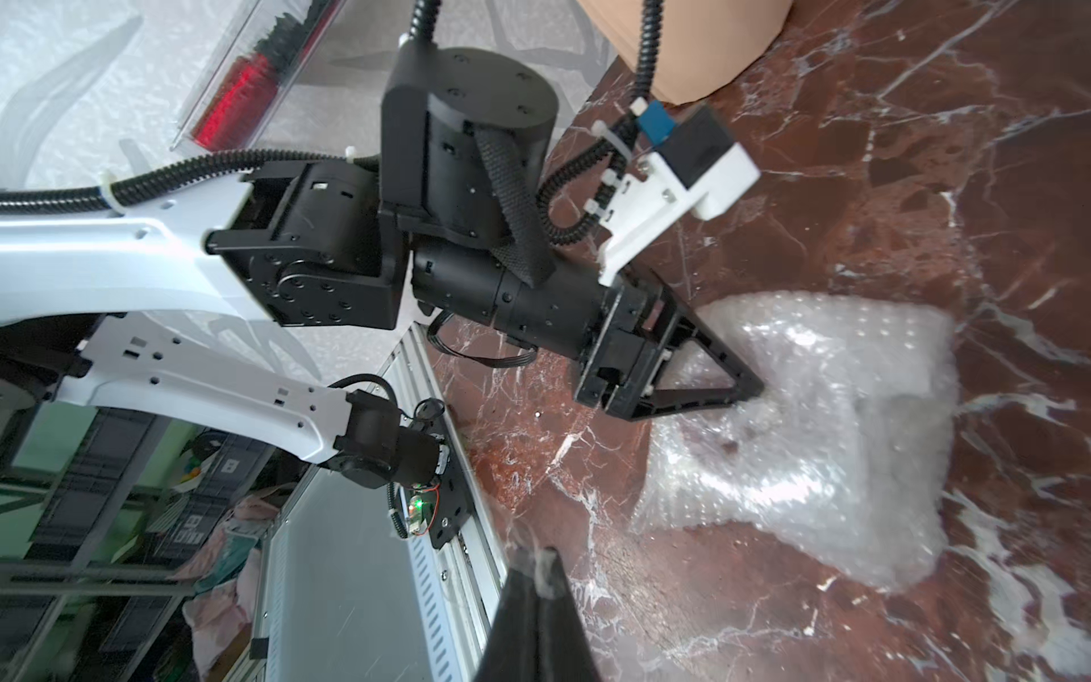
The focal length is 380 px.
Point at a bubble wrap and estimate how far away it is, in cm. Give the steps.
Position in the image: (820, 462)
Edges: (787, 542), (838, 297)
Apparent size = √((838 - 787)² + (542 - 297)²) = 250 px
Actual size ≈ 11.9 cm
Distance = focal length × actual size / apparent size = 380 × 11.9 / 250 = 18.1 cm
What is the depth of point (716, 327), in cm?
23.2
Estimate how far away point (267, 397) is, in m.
0.347
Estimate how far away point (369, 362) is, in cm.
76.0
